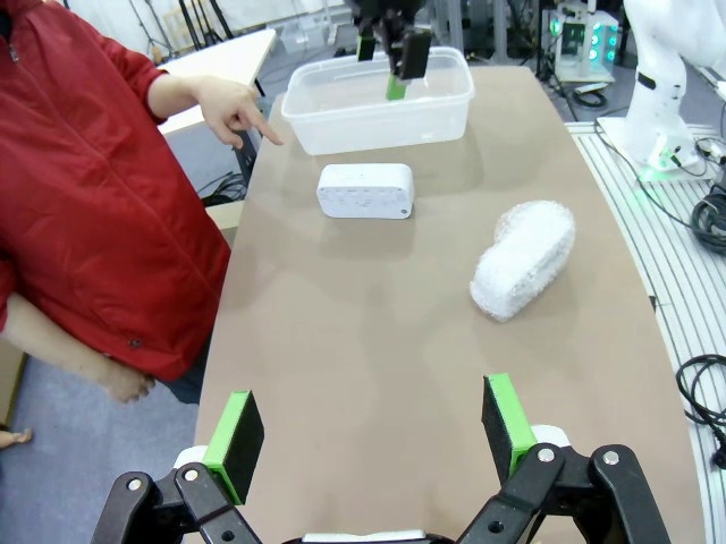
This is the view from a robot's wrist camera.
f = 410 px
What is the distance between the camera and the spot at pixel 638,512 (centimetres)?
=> 6.6
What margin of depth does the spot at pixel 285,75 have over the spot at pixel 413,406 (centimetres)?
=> 240.4
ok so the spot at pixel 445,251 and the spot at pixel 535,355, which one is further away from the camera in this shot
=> spot at pixel 445,251
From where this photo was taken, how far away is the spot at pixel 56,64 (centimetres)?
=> 38.0
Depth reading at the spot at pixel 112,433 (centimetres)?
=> 141.8
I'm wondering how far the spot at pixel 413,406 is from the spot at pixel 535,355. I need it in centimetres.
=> 15.7
